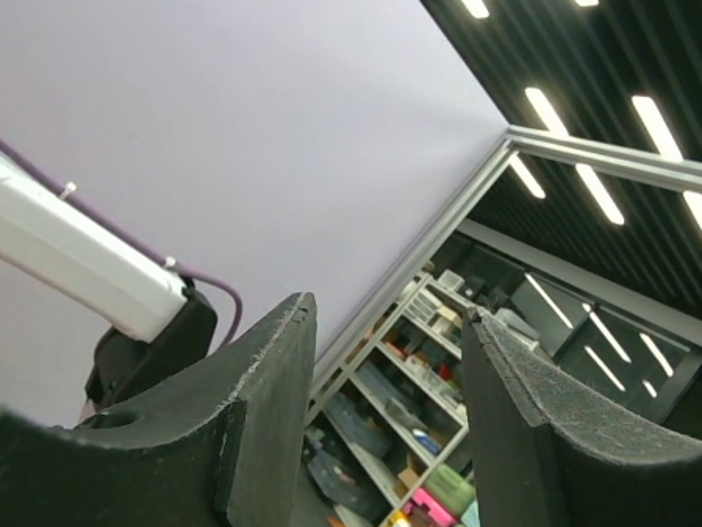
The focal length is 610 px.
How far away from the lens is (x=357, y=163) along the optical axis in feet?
3.01

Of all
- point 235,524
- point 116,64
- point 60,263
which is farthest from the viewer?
point 116,64

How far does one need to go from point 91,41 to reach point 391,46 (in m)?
0.40

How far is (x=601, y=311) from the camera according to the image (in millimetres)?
4663

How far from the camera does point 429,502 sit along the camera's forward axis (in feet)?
13.78

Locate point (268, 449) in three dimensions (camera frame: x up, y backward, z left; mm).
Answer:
(-30, -100, 13)

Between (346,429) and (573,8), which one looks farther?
(346,429)

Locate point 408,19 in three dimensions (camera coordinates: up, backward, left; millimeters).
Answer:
(358, -875, -85)

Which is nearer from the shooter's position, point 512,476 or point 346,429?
point 512,476

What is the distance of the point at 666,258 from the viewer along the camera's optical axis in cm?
382.4

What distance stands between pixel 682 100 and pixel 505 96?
4.355 ft

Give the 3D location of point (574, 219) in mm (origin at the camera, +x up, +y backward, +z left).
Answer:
(321, -4388, -1644)

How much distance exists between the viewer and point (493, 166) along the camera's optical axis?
1.01m

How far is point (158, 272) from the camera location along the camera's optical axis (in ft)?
1.62

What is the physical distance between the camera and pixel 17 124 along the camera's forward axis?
717 millimetres

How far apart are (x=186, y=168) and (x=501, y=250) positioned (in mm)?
4870

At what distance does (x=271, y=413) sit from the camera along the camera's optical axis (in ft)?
0.33

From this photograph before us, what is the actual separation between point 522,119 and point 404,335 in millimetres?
2373

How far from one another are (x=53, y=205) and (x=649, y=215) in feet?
12.16

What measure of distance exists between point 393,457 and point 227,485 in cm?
481.2

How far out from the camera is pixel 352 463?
4.89m

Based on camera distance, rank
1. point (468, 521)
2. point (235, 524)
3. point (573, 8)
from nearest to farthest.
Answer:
point (235, 524)
point (573, 8)
point (468, 521)

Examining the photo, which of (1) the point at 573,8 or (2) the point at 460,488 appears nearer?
(1) the point at 573,8
